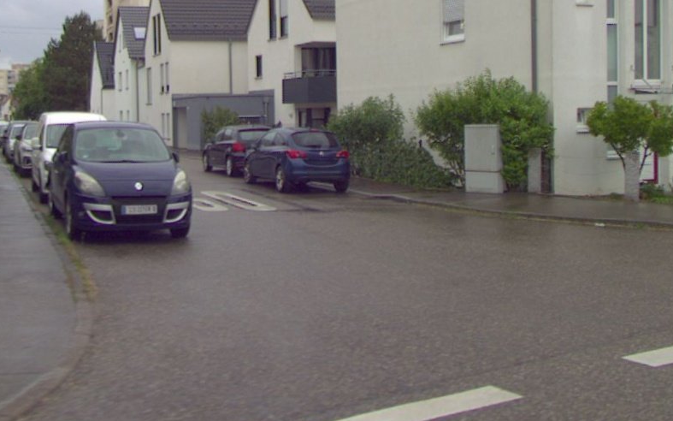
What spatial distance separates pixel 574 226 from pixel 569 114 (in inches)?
228

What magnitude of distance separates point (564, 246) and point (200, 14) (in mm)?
37266

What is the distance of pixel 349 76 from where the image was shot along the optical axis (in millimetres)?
27262

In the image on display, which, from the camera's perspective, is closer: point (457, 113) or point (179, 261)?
point (179, 261)

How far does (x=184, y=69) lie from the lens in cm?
4489

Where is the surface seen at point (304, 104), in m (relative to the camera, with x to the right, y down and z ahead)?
(-1.46, -4.59, 38.28)

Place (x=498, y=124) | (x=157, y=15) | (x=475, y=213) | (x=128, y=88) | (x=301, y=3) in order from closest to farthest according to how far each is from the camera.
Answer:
(x=475, y=213) → (x=498, y=124) → (x=301, y=3) → (x=157, y=15) → (x=128, y=88)

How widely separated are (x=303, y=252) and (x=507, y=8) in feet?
38.8

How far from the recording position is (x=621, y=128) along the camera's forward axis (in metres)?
18.2

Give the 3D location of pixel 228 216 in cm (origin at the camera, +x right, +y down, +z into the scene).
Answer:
(-188, 10, 1461)

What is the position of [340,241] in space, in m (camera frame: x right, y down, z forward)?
(0.03, 0.41, 11.89)

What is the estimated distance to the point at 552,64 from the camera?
19244 millimetres

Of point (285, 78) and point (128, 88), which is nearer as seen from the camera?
point (285, 78)

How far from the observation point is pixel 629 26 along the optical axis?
20.0 meters

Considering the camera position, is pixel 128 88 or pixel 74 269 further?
pixel 128 88

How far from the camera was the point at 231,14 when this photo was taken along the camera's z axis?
46.7 metres

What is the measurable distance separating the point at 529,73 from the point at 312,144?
5.16 meters

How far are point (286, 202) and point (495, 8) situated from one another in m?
7.49

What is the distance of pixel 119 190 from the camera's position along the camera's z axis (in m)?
11.2

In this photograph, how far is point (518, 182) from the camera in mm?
19282

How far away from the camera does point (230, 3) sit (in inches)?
1864

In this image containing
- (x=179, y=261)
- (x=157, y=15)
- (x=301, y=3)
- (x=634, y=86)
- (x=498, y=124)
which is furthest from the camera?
(x=157, y=15)

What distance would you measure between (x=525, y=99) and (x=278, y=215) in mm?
6723
